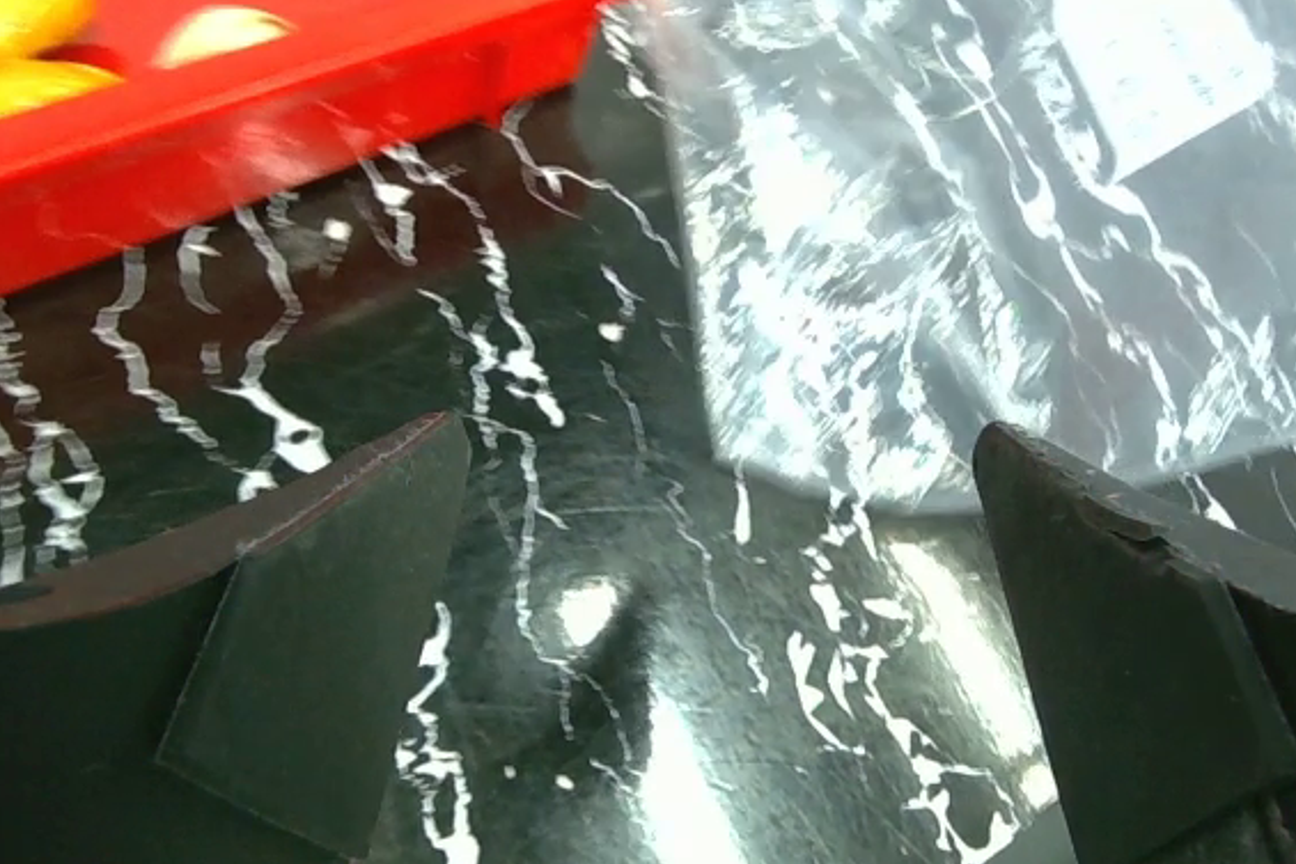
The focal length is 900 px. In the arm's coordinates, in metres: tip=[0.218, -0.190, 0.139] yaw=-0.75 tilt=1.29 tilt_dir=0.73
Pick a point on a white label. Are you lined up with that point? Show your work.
White label: pixel (1170, 60)
Spot straight below the gripper: (590, 566)
Gap right in the picture: about 0.262 m
Gap up in the picture: about 0.252 m
Picture right, in the arm's axes = (cos(yaw), sin(yaw)) = (cos(-0.75), sin(-0.75)) = (0.732, -0.682)
Picture up, in the arm's axes = (-sin(yaw), cos(yaw)) = (0.682, 0.732)
Move = gap right * picture right + gap up * picture up = 0.262 * (0.732, -0.682) + 0.252 * (0.682, 0.732) = (0.364, 0.006) m
Goal = tip + move = (0.218, -0.190) + (0.364, 0.006) = (0.582, -0.184) m
Distance to move = sqrt(0.364^2 + 0.006^2) = 0.364 m
Lined up (within 0.02 m)? 0.364 >= 0.02, so no
